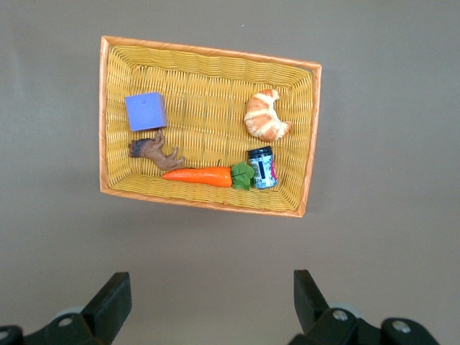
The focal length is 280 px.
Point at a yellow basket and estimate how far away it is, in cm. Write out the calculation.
Pixel: (206, 85)
Edge pixels: (99, 115), (314, 140)
Apparent span = sqrt((314 - 99)**2 + (140 - 115)**2) = 216 px
Physical span ~ 38.6 cm
Depth = focal length * physical span / apparent span = 280 * 38.6 / 216 = 50.0 cm
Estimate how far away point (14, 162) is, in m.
0.573
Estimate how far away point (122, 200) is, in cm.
58.2
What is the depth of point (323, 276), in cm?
60.3
